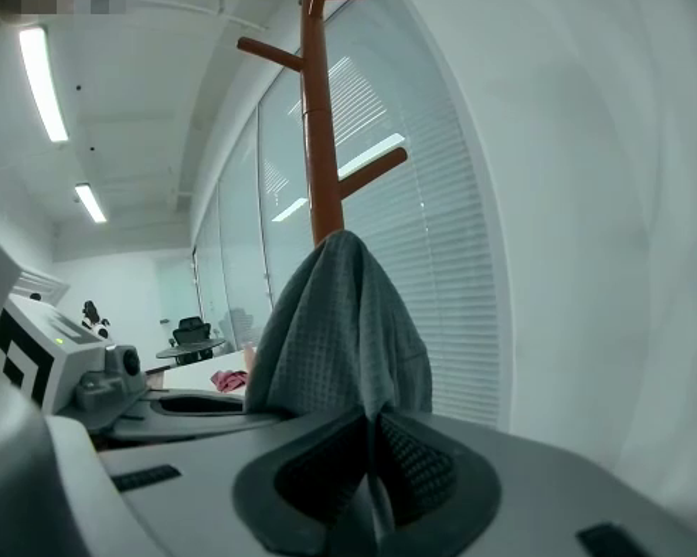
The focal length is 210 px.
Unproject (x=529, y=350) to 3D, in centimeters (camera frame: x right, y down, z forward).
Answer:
(34.3, 13.3, 31.0)

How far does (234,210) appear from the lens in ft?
4.829

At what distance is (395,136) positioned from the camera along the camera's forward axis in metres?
0.519

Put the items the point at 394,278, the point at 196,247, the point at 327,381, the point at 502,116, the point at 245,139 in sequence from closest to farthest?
1. the point at 327,381
2. the point at 502,116
3. the point at 394,278
4. the point at 245,139
5. the point at 196,247

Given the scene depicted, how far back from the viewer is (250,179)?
121.5 cm

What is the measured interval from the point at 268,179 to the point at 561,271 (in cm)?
118.3

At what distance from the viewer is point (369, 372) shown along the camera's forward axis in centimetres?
10.5

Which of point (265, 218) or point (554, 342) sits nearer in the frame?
point (554, 342)

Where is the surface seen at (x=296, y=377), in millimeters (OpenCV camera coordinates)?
(-32, 58, 119)

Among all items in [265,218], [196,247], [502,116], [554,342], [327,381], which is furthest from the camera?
[196,247]

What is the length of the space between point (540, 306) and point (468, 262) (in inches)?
6.73

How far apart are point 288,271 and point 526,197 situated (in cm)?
87.2

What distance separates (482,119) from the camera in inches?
13.37

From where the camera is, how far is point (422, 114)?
45.2 centimetres

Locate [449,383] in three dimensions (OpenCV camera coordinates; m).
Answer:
(0.248, 0.258, 0.453)

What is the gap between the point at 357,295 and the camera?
4.75 inches

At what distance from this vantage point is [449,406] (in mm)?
452

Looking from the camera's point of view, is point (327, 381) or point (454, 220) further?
point (454, 220)

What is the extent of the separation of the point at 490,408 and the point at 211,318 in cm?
328.3

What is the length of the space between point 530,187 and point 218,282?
95.49 inches

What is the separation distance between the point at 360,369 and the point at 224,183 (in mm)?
2067

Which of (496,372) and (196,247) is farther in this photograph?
(196,247)

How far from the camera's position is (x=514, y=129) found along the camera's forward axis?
297 mm
